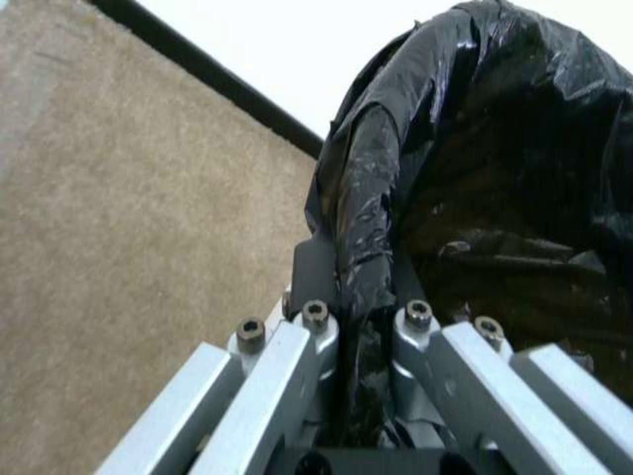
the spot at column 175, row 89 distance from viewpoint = 64.6 centimetres.
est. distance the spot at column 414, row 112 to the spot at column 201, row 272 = 47.1 centimetres.
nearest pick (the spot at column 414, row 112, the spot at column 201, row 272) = The spot at column 414, row 112.
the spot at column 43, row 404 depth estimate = 35.7 centimetres.
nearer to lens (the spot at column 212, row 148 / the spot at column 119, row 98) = The spot at column 119, row 98.
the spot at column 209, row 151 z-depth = 64.4 centimetres.
